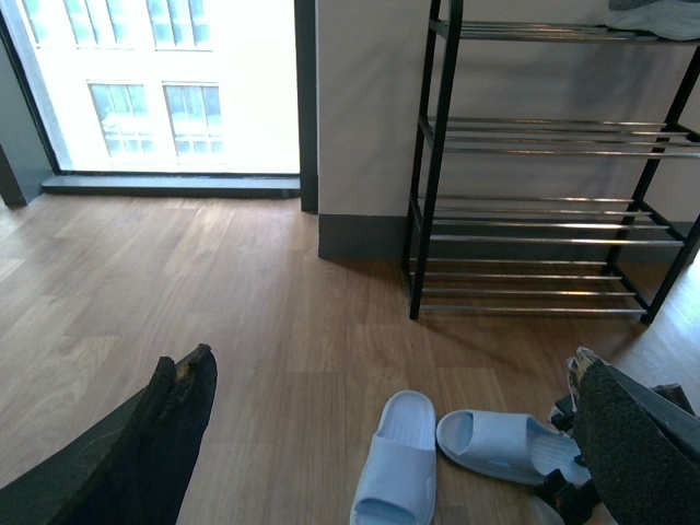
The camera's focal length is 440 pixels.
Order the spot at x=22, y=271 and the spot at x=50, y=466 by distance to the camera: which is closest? the spot at x=50, y=466
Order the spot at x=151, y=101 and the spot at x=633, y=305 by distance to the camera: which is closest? the spot at x=633, y=305
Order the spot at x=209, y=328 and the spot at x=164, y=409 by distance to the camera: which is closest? the spot at x=164, y=409
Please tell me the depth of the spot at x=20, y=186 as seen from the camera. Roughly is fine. roughly 1.34 m
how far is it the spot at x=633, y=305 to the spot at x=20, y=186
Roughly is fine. roughly 1.71 m
